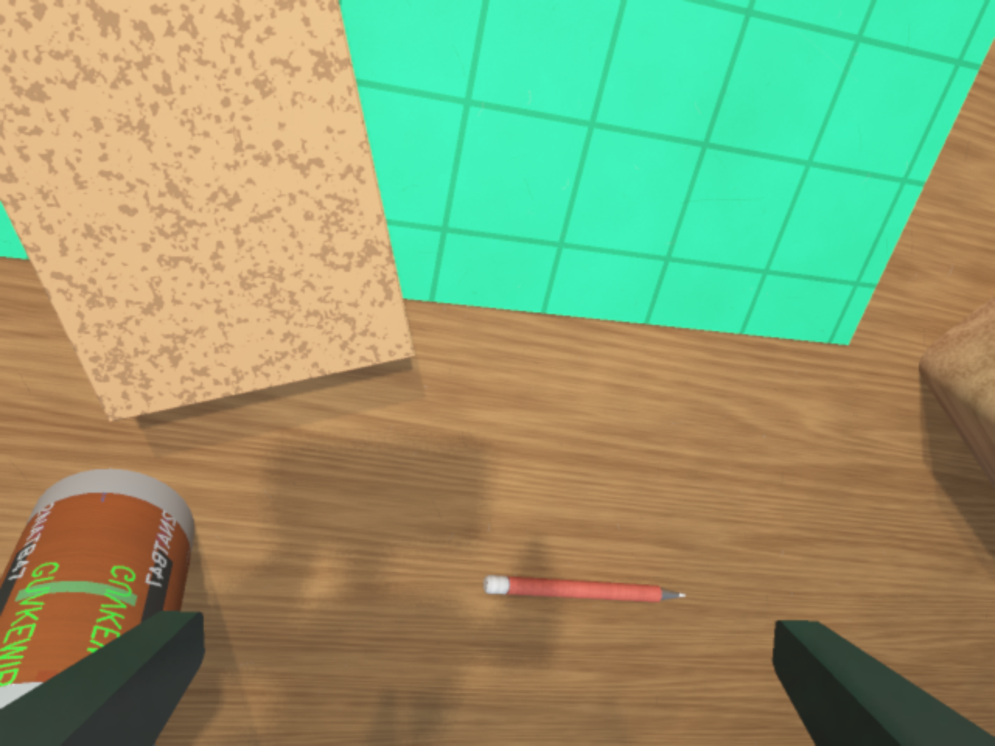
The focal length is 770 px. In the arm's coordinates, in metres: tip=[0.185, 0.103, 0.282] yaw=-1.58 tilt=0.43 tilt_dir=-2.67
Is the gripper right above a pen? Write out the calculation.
Pen: at (576, 589)
Spot straight below the gripper: (383, 202)
Offset right in the picture ~ 0.085 m
Offset up in the picture ~ -0.204 m
Picture right, in the arm's axes = (cos(yaw), sin(yaw)) = (cos(-1.58), sin(-1.58)) = (-0.009, -1.000)
Picture up, in the arm's axes = (-sin(yaw), cos(yaw)) = (1.000, -0.009)
Move = offset right * picture right + offset up * picture up = 0.085 * (-0.009, -1.000) + (-0.204) * (1.000, -0.009) = (-0.205, -0.083) m
New position = tip + move = (0.185, 0.103) + (-0.205, -0.083) = (-0.020, 0.020) m
Length of the move = sqrt((-0.205)**2 + (-0.083)**2) = 0.221 m
Lined up (within 0.02 m)? 0.221 >= 0.02, so no
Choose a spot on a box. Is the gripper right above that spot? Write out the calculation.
Box: at (196, 195)
Spot straight below the gripper: (383, 202)
Offset right in the picture ~ -0.057 m
Offset up in the picture ~ 0.015 m
Picture right, in the arm's axes = (cos(yaw), sin(yaw)) = (cos(-1.58), sin(-1.58)) = (-0.009, -1.000)
Picture up, in the arm's axes = (-sin(yaw), cos(yaw)) = (1.000, -0.009)
Move = offset right * picture right + offset up * picture up = -0.057 * (-0.009, -1.000) + 0.015 * (1.000, -0.009) = (0.016, 0.057) m
New position = tip + move = (0.185, 0.103) + (0.016, 0.057) = (0.201, 0.160) m
Length of the move = sqrt(0.016**2 + 0.057**2) = 0.059 m
Lined up (within 0.02 m)? 0.059 >= 0.02, so no
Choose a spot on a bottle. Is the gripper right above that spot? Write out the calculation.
Bottle: at (89, 572)
Spot straight below the gripper: (383, 202)
Offset right in the picture ~ -0.110 m
Offset up in the picture ~ -0.107 m
Picture right, in the arm's axes = (cos(yaw), sin(yaw)) = (cos(-1.58), sin(-1.58)) = (-0.009, -1.000)
Picture up, in the arm's axes = (-sin(yaw), cos(yaw)) = (1.000, -0.009)
Move = offset right * picture right + offset up * picture up = -0.110 * (-0.009, -1.000) + (-0.107) * (1.000, -0.009) = (-0.106, 0.111) m
New position = tip + move = (0.185, 0.103) + (-0.106, 0.111) = (0.079, 0.214) m
Length of the move = sqrt((-0.106)**2 + 0.111**2) = 0.153 m
Lined up (within 0.02 m)? 0.153 >= 0.02, so no
